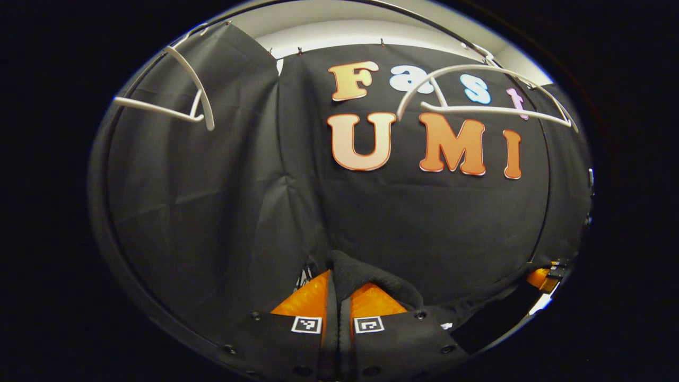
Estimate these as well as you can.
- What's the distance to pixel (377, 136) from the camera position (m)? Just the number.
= 0.776
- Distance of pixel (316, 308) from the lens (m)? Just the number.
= 0.075
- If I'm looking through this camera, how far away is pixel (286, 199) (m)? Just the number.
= 0.904
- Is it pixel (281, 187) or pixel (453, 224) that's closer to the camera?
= pixel (453, 224)
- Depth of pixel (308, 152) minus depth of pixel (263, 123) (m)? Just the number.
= 0.169
